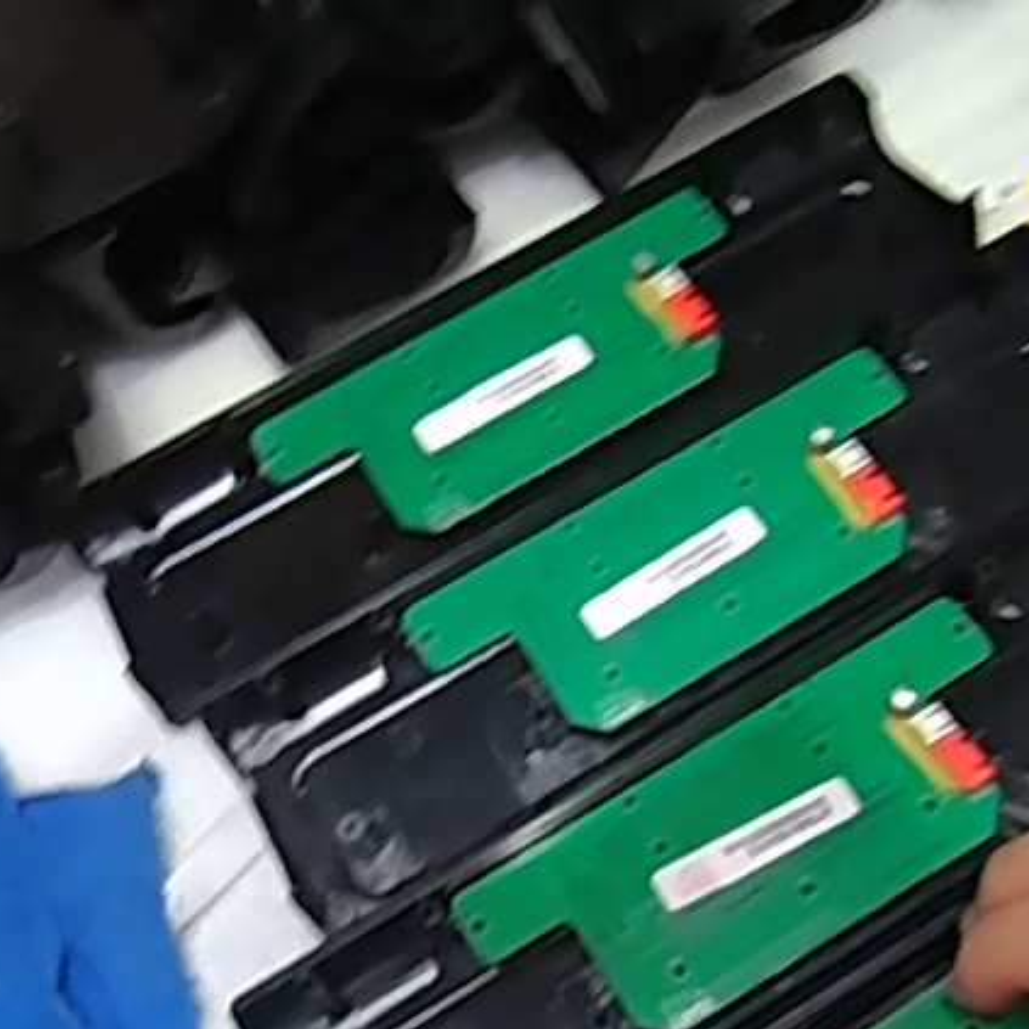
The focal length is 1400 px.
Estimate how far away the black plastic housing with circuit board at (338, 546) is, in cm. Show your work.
Edges: (114, 618), (914, 176)
Real size ≈ 24.6 cm
Size in pixels = sqrt((914 - 114)^2 + (618 - 176)^2) = 914 px
Depth = focal length * real size / size in pixels = 1400 * 24.6 / 914 = 37.7 cm
